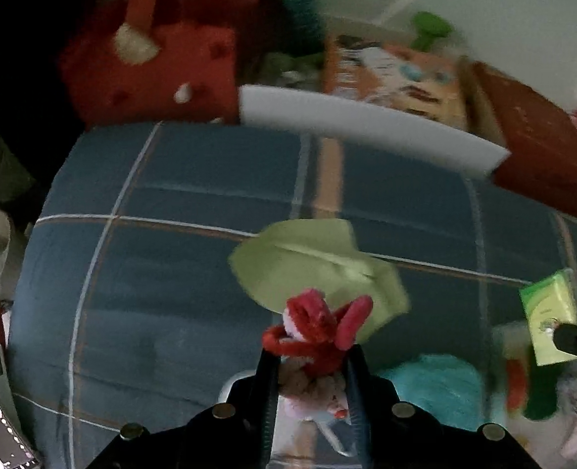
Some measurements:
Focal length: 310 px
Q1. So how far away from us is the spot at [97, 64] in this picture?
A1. roughly 322 mm

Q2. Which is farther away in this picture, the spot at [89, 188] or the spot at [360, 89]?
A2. the spot at [360, 89]

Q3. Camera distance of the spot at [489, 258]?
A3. roughly 330 mm

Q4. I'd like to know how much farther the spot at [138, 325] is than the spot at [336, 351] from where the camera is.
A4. roughly 154 mm

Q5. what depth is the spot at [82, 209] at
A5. roughly 305 mm

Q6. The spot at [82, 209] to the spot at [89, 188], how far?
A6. roughly 30 mm

